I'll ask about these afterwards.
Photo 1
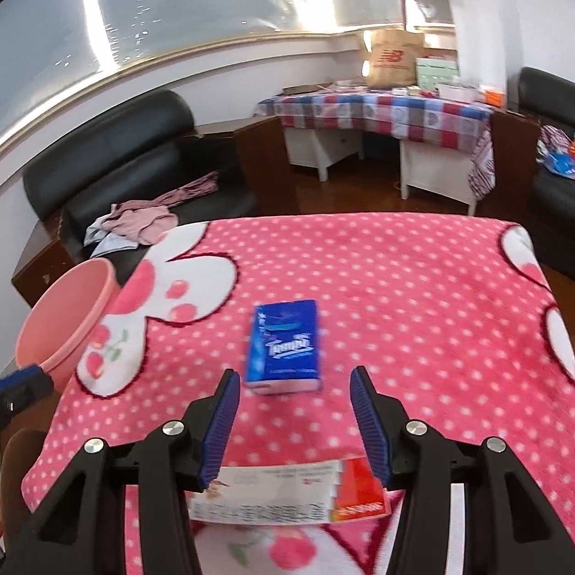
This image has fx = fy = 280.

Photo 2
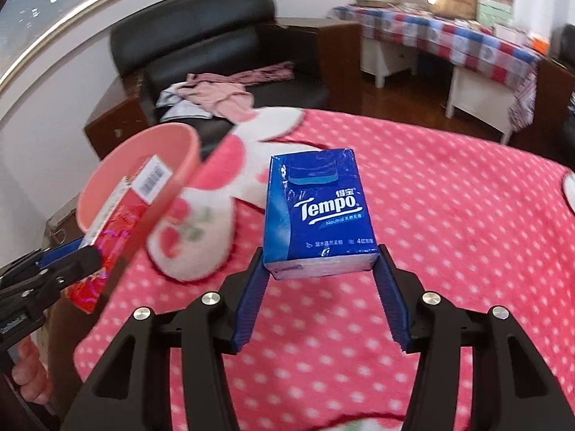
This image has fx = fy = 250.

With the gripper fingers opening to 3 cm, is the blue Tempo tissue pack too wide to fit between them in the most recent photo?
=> yes
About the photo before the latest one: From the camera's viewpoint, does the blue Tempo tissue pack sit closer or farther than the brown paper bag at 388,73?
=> closer
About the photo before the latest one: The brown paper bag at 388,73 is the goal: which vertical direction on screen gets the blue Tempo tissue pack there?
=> up
